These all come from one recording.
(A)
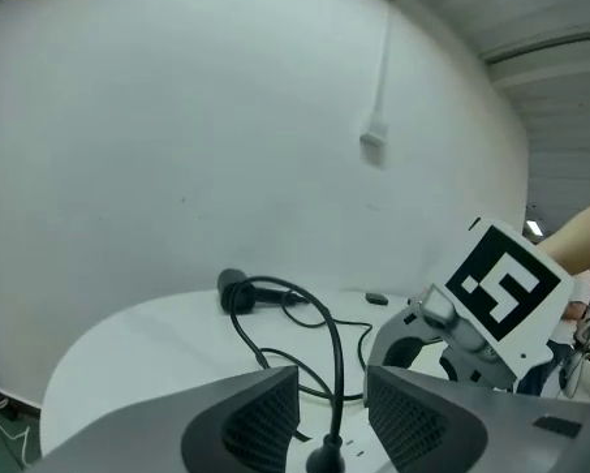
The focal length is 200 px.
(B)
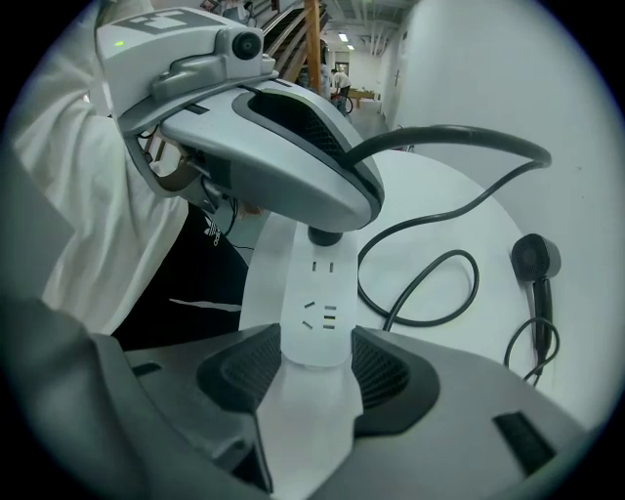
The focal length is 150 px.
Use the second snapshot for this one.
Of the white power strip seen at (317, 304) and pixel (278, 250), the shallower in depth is the white power strip seen at (317, 304).
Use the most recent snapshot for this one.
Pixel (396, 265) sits 0.155 m from the camera.
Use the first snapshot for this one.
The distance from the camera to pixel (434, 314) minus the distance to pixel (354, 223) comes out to -0.556 m.
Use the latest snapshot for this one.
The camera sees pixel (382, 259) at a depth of 0.160 m.
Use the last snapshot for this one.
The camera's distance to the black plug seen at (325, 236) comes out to 0.108 m.
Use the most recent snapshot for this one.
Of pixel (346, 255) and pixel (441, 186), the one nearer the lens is pixel (346, 255).
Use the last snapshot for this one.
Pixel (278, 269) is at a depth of 0.152 m.
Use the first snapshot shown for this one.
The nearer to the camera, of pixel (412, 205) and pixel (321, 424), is pixel (321, 424).
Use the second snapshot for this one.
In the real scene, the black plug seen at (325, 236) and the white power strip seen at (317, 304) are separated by 0.048 m, point to point.
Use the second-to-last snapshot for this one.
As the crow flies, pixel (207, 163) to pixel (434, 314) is 0.600 m.
